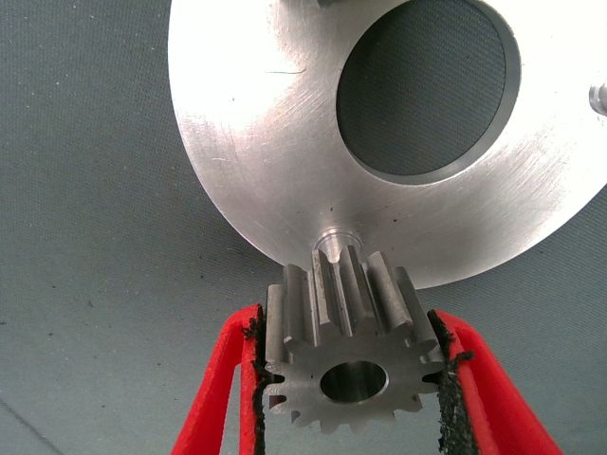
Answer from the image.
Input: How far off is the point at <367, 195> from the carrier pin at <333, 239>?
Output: 1.8 cm
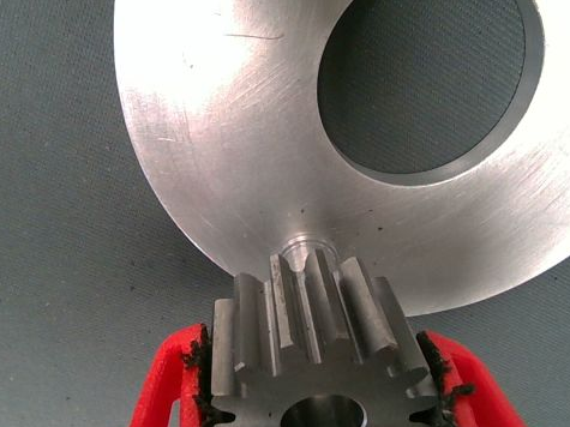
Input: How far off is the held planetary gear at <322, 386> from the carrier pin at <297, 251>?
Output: 5.0 cm
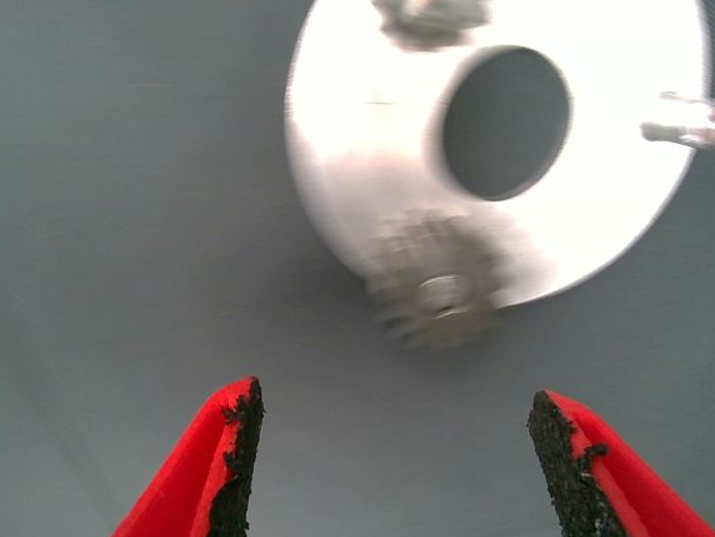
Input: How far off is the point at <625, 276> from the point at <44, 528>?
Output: 29.2 cm
